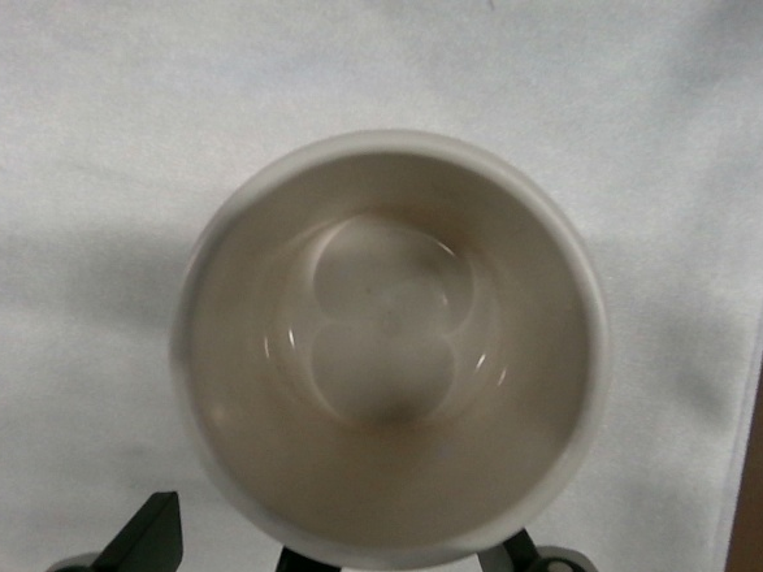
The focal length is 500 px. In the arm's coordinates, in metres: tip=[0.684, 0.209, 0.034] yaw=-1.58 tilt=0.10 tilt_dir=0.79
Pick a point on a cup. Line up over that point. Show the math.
Cup: pixel (390, 334)
Spot straight below the gripper: (330, 497)
Gap right in the image ≈ 0.021 m
Gap up in the image ≈ 0.052 m
Image right, in the arm's axes = (cos(yaw), sin(yaw)) = (cos(-1.58), sin(-1.58)) = (-0.009, -1.000)
Image up, in the arm's axes = (-sin(yaw), cos(yaw)) = (1.000, -0.009)
Move = gap right * image right + gap up * image up = 0.021 * (-0.009, -1.000) + 0.052 * (1.000, -0.009) = (0.052, -0.021) m
Goal = tip + move = (0.684, 0.209) + (0.052, -0.021) = (0.736, 0.188) m
Length of the move = sqrt(0.052^2 + (-0.021)^2) = 0.056 m
Lined up before the move (within 0.02 m)? 0.056 >= 0.02, so no
